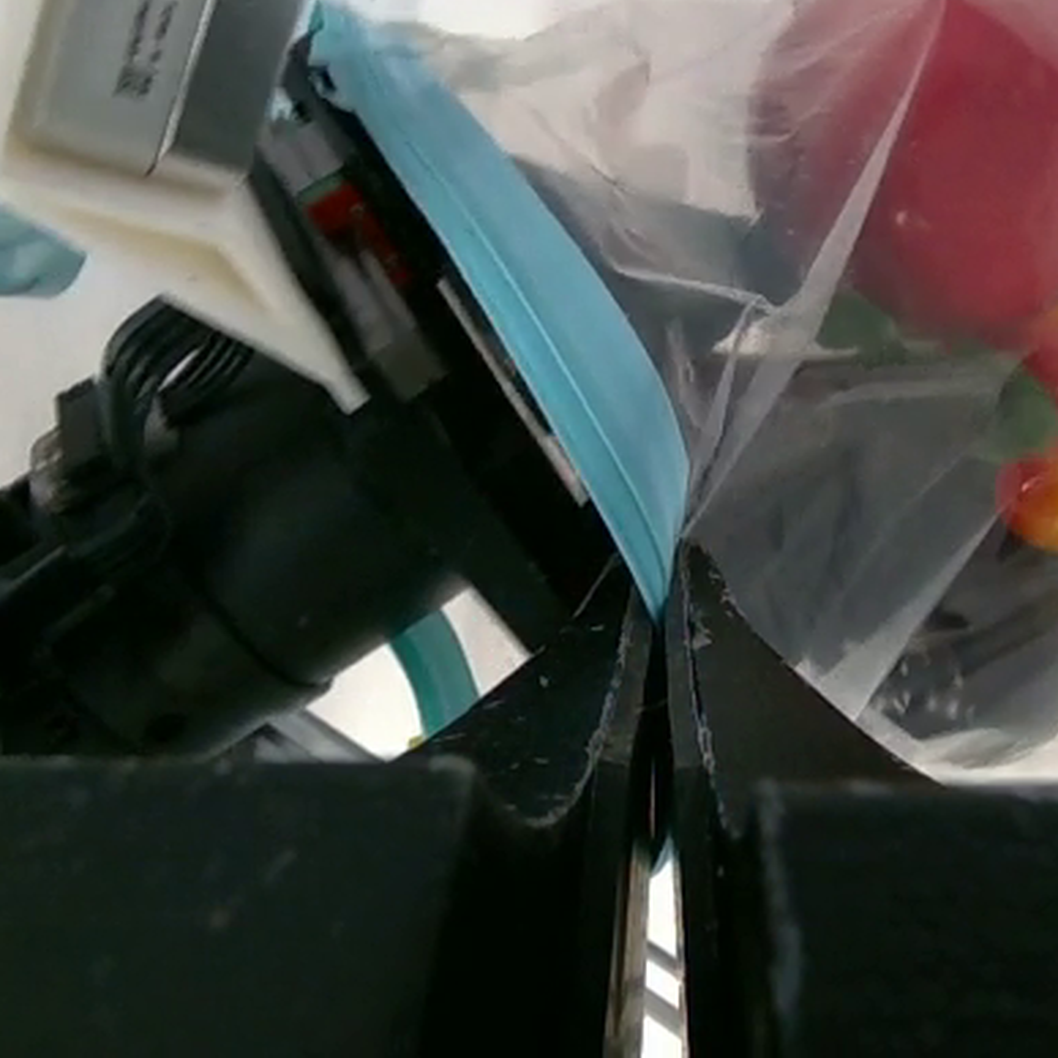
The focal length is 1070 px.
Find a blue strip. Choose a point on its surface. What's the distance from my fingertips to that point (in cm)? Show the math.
Where the fingertips would meet: pixel (663, 558), depth ≈ 14.9 cm
Blue strip: pixel (590, 374), depth ≈ 12.4 cm
Ahead = object depth - fingertip depth = 12.4 - 14.9 = -2.5 cm
Right of the fingertips ≈ -0.8 cm
Down from the fingertips ≈ -2.5 cm
Total distance = √(ahead² + right² + down²) = √((-2.5)² + (-0.8)² + (-2.5)²) = 3.6 cm
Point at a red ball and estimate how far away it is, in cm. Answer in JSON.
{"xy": [958, 36], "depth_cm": 24.6}
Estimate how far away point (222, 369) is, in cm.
16.8
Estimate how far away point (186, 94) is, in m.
0.121
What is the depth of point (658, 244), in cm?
23.7
